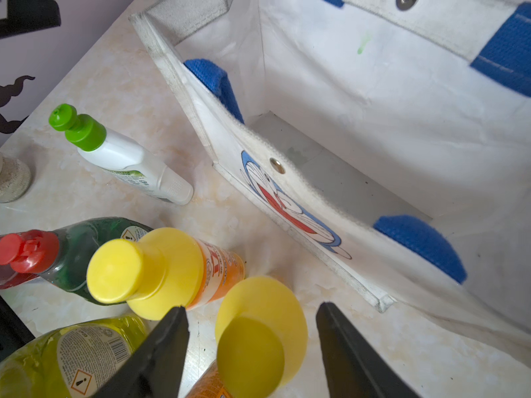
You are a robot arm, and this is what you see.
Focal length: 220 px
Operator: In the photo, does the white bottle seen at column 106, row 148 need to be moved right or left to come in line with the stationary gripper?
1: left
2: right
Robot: 2
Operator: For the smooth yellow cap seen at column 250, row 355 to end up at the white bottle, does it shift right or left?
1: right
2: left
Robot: 2
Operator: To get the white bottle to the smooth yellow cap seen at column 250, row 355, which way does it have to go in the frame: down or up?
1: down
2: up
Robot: 1
